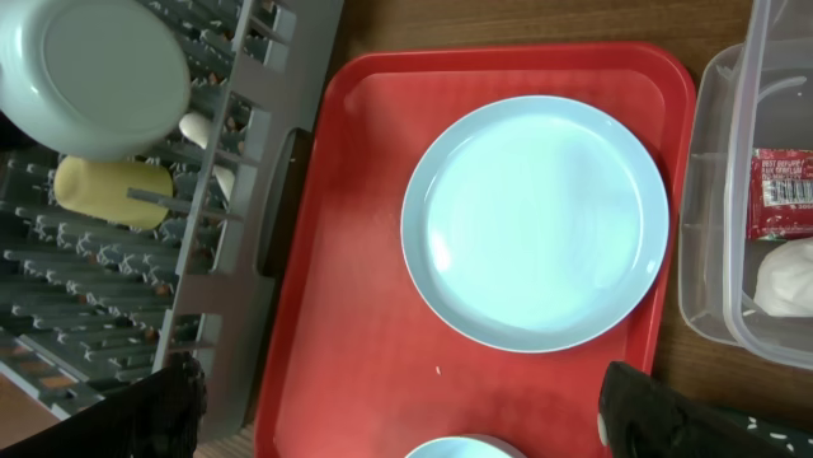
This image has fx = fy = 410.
Estimate how far the light-blue plate at (534, 222) sits to the left or right of the gripper tips. Report lengths in centimetres. -> The left-right offset of the light-blue plate at (534, 222) with respect to the end effector is 9.6 centimeters to the right.
How far is the white tissue at (790, 279) displaced sideways from the gripper fingers in centimetres? -> Seen from the wrist camera, the white tissue at (790, 279) is offset from the fingertips by 20.2 centimeters to the right.
Gripper needs to go left or right to reach the red sachet at (786, 191)? -> Horizontally, the red sachet at (786, 191) is offset from the gripper to the right.
For this image, determine the depth of the white tissue at (790, 279). Report lengths in centimetres. -> The white tissue at (790, 279) appears at a camera distance of 21.4 centimeters.
Given the gripper's current pointing direction, how far ahead of the fingertips is the red sachet at (786, 191) in centimetres? -> Along the gripper's pointing direction, the red sachet at (786, 191) lies ahead of the fingertips by 15.1 centimeters.
Is the gripper going to be short of the light-blue plate at (534, 222) even after moving 31 centimeters in the direction it points? Return a boolean. -> false
